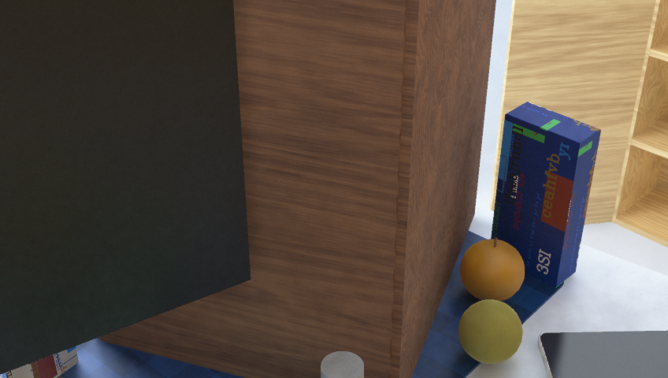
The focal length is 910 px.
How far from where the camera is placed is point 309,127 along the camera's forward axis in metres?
0.642

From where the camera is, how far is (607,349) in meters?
0.825

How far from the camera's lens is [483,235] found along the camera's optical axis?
989 mm

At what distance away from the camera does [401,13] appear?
0.574 meters

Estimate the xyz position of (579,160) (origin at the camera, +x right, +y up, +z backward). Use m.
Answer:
(0.224, 0.026, -0.829)

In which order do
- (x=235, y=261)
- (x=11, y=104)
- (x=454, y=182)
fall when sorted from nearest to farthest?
(x=11, y=104), (x=235, y=261), (x=454, y=182)

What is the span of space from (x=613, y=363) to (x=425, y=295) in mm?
180

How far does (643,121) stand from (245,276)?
5.703 feet

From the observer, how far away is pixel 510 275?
2.812 ft

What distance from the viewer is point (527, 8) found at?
1.985 m

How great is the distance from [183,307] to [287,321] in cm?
9.8

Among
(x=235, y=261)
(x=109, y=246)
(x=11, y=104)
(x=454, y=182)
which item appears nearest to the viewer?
(x=11, y=104)

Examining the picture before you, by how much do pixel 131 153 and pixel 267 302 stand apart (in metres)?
0.198

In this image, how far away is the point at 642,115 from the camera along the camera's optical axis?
220.7cm

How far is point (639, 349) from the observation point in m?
0.825

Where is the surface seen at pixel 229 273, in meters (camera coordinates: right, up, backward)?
(-0.081, -0.066, -0.705)

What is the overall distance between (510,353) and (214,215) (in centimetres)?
29.8

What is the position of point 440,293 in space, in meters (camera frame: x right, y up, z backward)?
(0.103, -0.101, -0.880)

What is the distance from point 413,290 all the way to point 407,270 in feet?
0.156

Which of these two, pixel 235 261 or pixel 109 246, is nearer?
pixel 109 246

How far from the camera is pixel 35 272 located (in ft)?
1.998

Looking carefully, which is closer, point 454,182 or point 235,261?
point 235,261
